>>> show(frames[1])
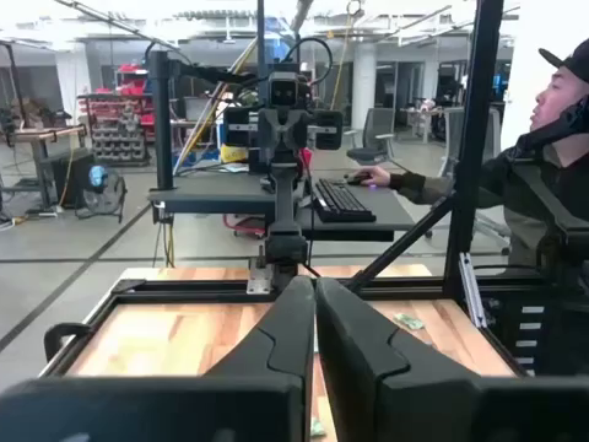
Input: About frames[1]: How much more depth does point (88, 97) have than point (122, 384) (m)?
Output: 3.91
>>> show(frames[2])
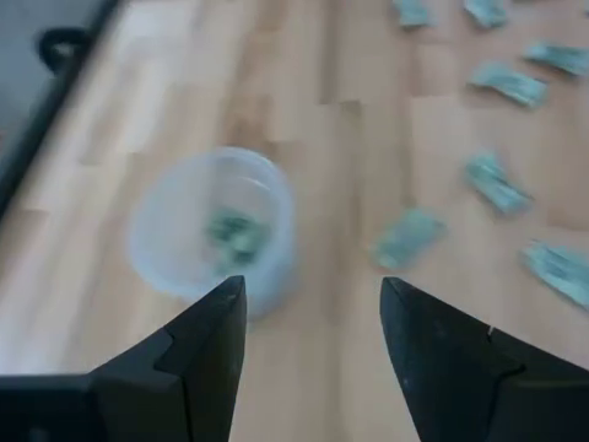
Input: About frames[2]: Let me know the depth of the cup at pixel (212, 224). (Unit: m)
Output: 0.31
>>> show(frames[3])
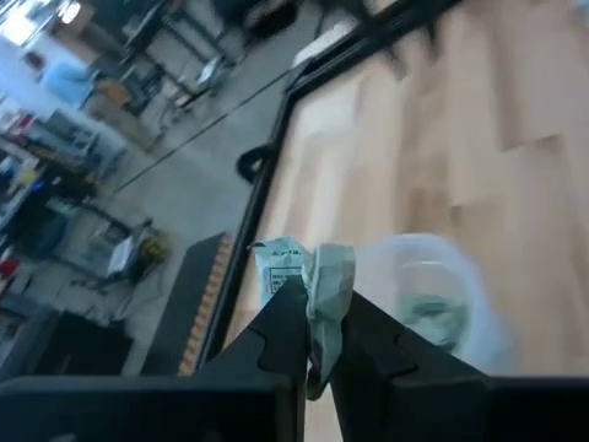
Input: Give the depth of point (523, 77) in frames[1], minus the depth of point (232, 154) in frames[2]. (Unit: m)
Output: 2.96
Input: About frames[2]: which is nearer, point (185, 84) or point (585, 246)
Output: point (585, 246)
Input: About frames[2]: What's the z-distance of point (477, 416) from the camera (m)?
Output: 0.06
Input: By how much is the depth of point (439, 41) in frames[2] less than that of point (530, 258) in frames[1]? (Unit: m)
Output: 0.43
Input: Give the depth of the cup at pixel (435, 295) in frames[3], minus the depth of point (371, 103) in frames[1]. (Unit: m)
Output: -3.53
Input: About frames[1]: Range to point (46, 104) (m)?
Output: 3.87
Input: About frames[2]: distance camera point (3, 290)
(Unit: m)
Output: 0.35
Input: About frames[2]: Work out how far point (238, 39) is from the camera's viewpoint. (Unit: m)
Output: 0.47
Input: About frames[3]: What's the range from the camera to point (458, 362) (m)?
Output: 0.06
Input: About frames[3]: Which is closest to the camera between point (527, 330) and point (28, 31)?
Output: point (527, 330)
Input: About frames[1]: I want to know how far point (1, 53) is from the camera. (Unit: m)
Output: 3.67
